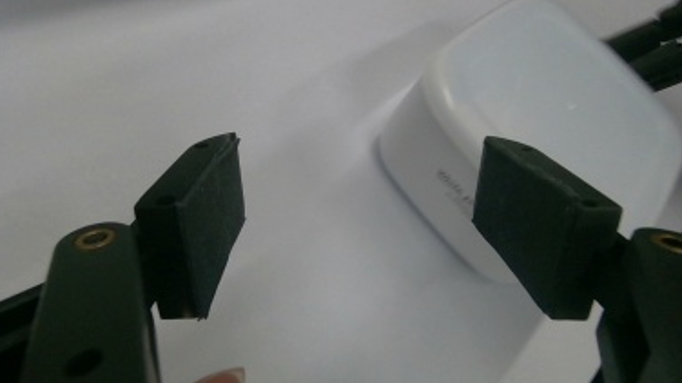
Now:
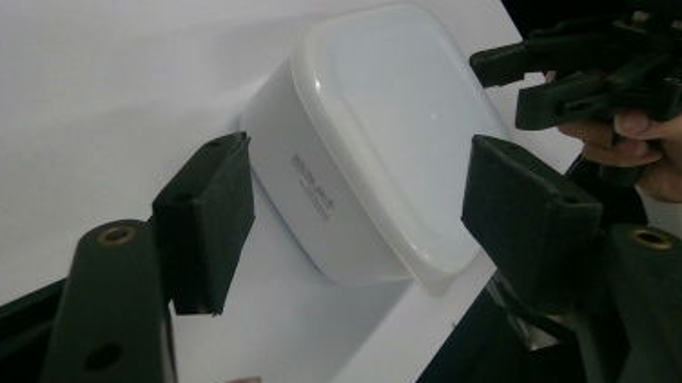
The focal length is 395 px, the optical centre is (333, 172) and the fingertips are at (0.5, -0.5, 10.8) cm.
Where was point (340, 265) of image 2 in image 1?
[495, 266]
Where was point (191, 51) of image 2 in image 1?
[329, 88]
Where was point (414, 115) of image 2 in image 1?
[551, 111]
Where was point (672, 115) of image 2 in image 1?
out of view
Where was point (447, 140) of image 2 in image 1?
[586, 129]
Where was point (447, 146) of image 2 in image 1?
[586, 134]
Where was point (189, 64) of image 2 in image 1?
[330, 100]
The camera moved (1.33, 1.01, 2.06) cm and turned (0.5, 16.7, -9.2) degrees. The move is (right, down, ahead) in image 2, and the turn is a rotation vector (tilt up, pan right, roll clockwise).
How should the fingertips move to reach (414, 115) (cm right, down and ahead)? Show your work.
In image 1: (551, 111)
Lens distortion: small
With the camera's turn undone = (551, 111) rotated by (-0.5, -16.7, 9.2) degrees = (424, 144)
Shift in y = 144 − 115 = 29 px
Pixels from centre = 144 − 172 = -28 px
Depth = (focal length × move down − pixels from centre × move ahead) ÷ shift = (395 × 1.01 − (-28) × 2.06) ÷ 29 = (398.95 − (-57.68)) ÷ 29 = 456.63 ÷ 29 = 15.7 cm
Right of the camera = (x − centre x) × depth ÷ focal length = (414 − 333) × 15.7 ÷ 395 = 3.2 cm
Down from the camera = (y − centre y) × depth ÷ focal length = (115 − 172) × 15.7 ÷ 395 = -2.3 cm
Offset = (right, down, depth) − fingertips = (3.2, -2.3, 15.7) − (0.5, -0.5, 10.8) = (2.7, -1.8, 4.9) cm
Between the fingers? no
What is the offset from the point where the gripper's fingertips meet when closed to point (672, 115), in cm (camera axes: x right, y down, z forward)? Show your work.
In image 1: out of view, so can't triangulate
Estimated depth ≈ 20.6 cm
Right of the camera = (x − centre x) × depth ÷ focal length = (672 − 333) × 20.6 ÷ 395 = 17.7 cm
Down from the camera = (y − centre y) × depth ÷ focal length = (115 − 172) × 20.6 ÷ 395 = -3.0 cm
Offset = (right, down, depth) − fingertips = (17.7, -3.0, 20.6) − (0.5, -0.5, 10.8) = (17.2, -2.5, 9.8) cm
Between the fingers? no
